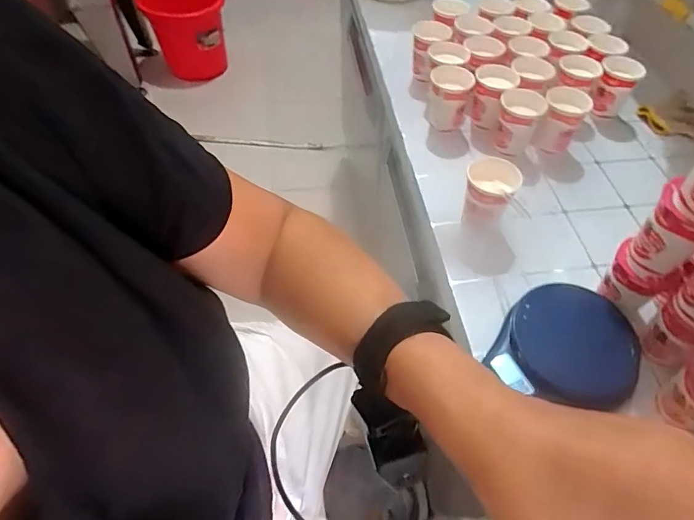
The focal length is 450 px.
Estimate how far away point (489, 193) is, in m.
0.558
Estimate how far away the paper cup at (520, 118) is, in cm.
69.3
